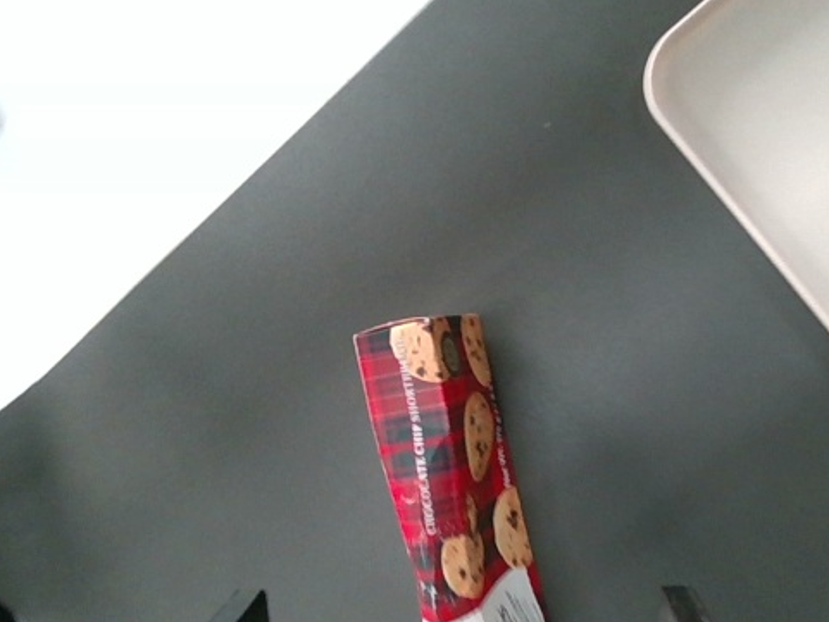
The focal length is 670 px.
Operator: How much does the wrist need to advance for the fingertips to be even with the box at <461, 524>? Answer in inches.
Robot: Roughly 5.8 in.
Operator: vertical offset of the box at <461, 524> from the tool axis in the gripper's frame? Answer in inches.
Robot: Down: 1.7 in.
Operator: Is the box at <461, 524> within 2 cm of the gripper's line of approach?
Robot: No.
